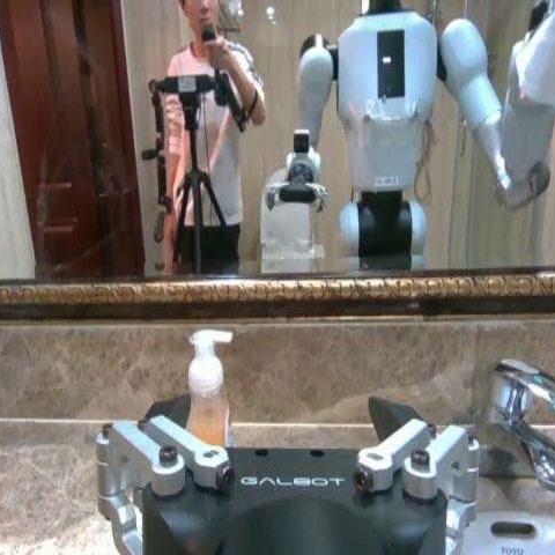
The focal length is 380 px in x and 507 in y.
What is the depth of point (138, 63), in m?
1.94
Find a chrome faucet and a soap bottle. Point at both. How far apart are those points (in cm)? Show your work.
Chrome faucet: at (515, 450), depth ≈ 43.8 cm
Soap bottle: at (208, 422), depth ≈ 47.0 cm
Difference in the image plane ≈ 36.4 cm
Depth difference = 47.0 - 43.8 = 3.2 cm
Straight-line distance = sqrt(difference in the image plane^2 + depth difference^2) = sqrt(36.4^2 + 3.2^2) = 36.5 cm
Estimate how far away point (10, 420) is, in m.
0.65
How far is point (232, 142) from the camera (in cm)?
179.7
